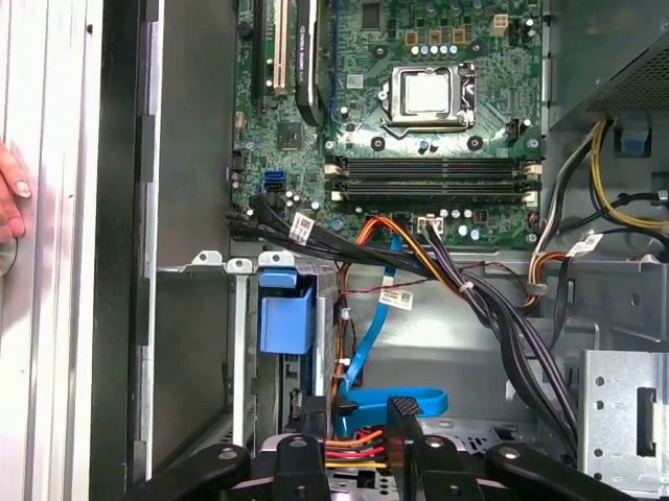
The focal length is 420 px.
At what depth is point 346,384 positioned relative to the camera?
26.3 centimetres

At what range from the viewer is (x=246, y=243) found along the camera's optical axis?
0.352 m

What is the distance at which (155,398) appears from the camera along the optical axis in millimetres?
197

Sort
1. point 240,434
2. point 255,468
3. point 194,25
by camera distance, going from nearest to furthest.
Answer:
point 255,468 → point 240,434 → point 194,25

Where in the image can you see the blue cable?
(432, 402)

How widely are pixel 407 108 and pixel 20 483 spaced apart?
1.615ft

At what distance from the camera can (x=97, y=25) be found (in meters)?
0.390

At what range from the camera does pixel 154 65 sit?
0.643ft

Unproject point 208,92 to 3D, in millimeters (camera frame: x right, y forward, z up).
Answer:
(-89, 295, 118)

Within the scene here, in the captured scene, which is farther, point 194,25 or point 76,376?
point 76,376

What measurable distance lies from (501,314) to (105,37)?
26.1cm

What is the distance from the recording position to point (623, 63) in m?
0.225

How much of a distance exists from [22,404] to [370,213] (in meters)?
0.378

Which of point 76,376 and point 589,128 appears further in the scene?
point 76,376

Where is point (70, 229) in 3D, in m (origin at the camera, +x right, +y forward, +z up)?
(-0.249, 0.390, 0.026)

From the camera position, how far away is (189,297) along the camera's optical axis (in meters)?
0.279

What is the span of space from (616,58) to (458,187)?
12.1 centimetres

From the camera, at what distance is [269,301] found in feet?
0.651
